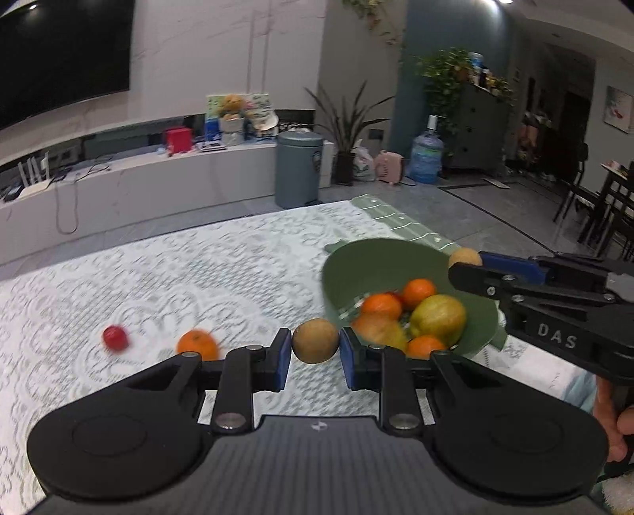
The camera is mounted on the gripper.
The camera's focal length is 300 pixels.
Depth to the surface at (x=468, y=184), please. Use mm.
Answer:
2561mm
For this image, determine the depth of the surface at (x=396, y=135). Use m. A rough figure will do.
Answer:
2.35m
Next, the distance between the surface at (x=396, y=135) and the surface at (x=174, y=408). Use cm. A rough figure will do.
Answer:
267cm
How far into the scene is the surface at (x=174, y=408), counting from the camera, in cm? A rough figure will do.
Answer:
6cm
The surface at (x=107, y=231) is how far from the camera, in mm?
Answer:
1254mm
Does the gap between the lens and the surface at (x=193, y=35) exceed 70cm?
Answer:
yes
